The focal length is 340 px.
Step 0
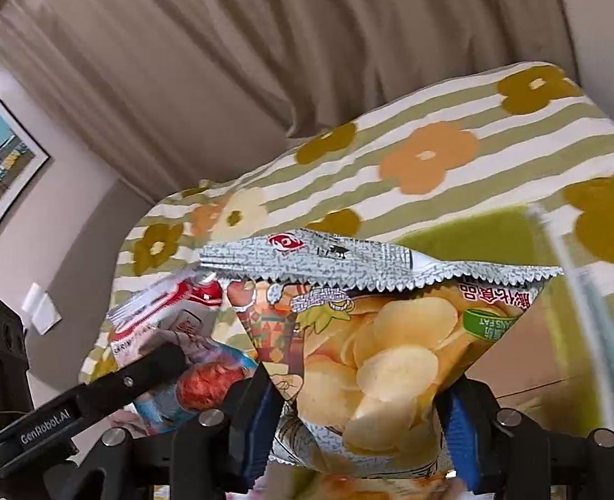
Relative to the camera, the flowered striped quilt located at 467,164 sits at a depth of 75.5cm.
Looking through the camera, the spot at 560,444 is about 5.6cm away.
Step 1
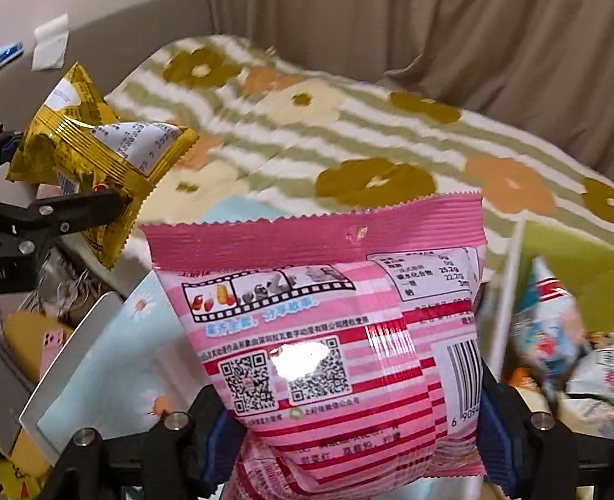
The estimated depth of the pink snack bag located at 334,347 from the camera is 8.1cm.
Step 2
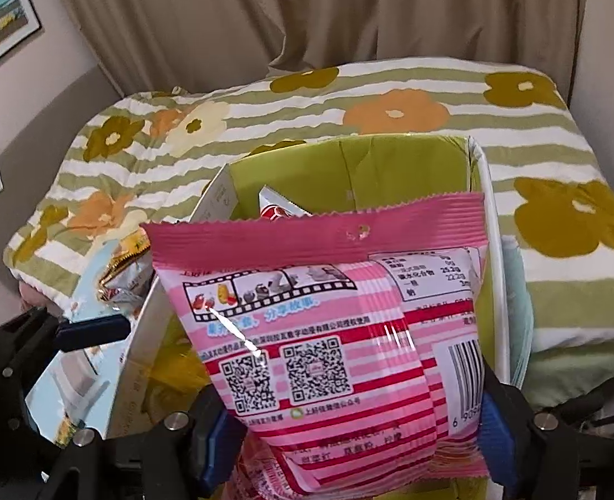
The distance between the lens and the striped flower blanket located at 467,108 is 79.8cm.
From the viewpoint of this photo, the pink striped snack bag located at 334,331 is 8.4cm away.
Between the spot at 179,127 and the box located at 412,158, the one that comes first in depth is the box located at 412,158.
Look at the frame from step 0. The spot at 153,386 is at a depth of 16.7cm.
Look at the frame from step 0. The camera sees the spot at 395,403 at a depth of 8.3cm.
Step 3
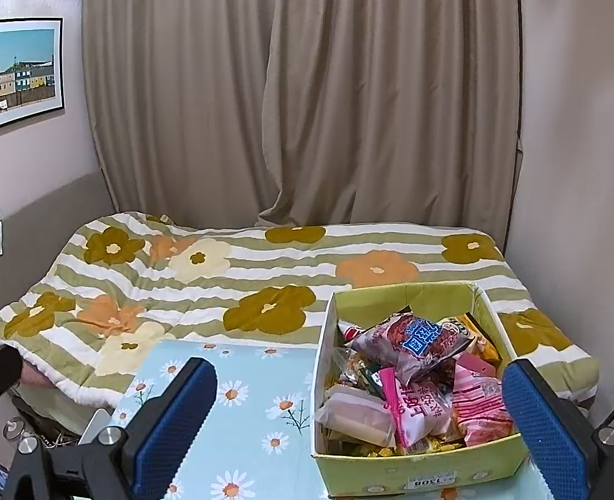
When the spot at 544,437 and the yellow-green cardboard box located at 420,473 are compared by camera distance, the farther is the yellow-green cardboard box located at 420,473.
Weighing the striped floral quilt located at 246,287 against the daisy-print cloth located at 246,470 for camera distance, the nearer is the daisy-print cloth.
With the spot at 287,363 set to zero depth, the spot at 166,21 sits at 74.1cm.
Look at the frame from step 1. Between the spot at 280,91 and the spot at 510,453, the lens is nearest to the spot at 510,453.
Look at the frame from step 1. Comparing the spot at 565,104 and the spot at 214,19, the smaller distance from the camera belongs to the spot at 565,104.
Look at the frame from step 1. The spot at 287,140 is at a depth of 95.1cm.
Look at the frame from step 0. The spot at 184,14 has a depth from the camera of 107.8cm.
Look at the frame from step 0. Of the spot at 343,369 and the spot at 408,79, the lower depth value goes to the spot at 343,369.
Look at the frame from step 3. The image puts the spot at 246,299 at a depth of 111.2cm.
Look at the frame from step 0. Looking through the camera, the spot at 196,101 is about 140.8cm away.
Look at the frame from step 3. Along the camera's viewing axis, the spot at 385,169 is 154.6cm out.
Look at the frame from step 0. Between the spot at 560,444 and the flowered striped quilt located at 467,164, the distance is 81.7cm.
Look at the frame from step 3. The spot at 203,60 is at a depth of 141.7cm.
